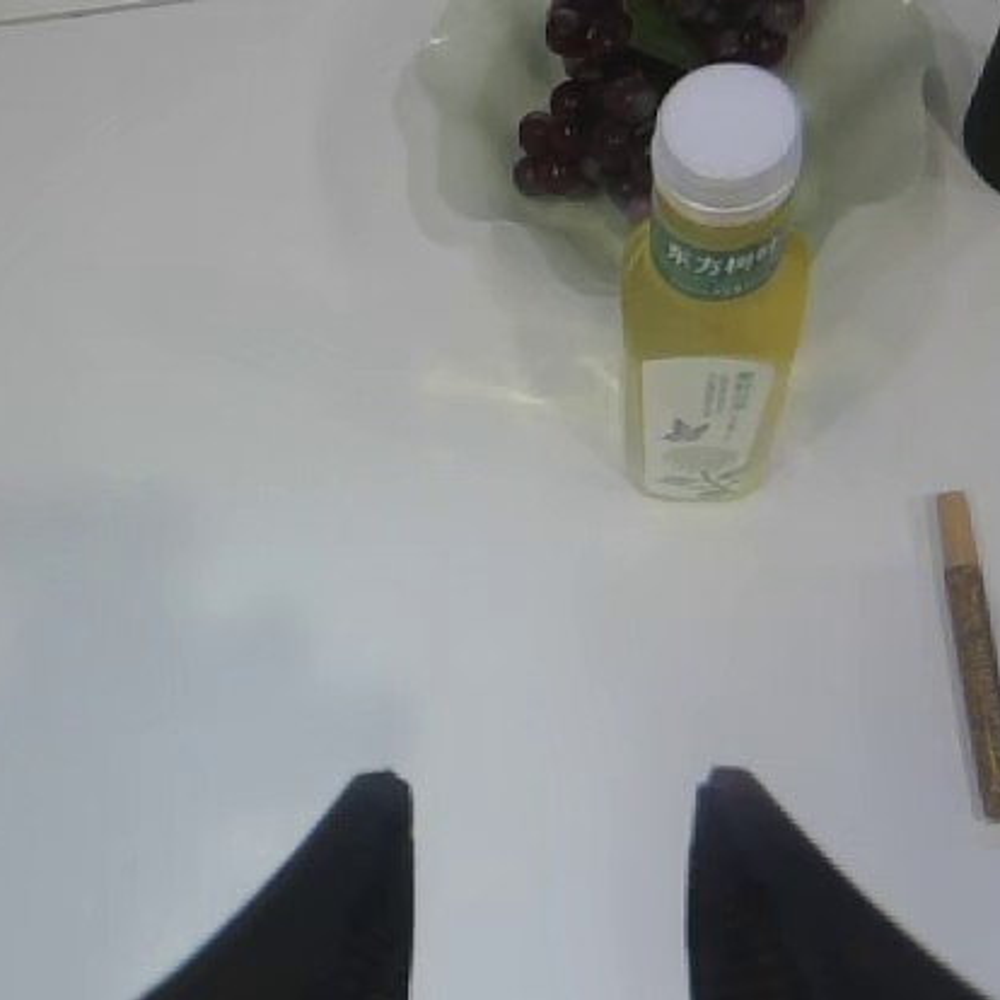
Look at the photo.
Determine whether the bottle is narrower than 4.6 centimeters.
No.

